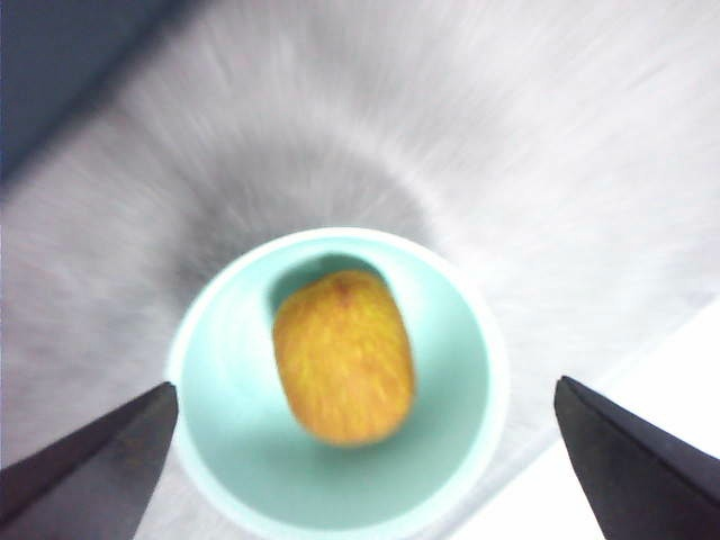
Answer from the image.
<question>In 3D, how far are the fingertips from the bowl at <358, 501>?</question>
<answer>4.4 in</answer>
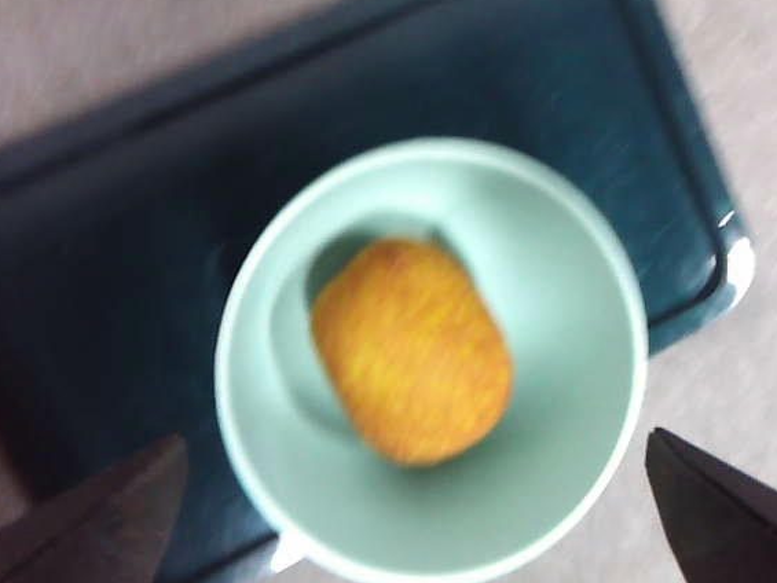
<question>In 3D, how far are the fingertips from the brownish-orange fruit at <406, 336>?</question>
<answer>2.5 in</answer>
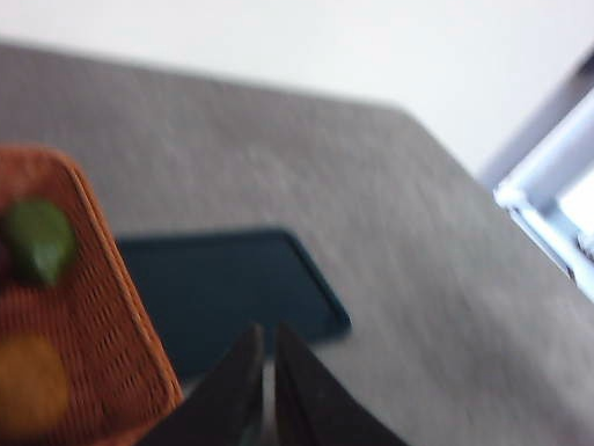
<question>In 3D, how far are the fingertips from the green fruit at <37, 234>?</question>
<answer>13.4 in</answer>
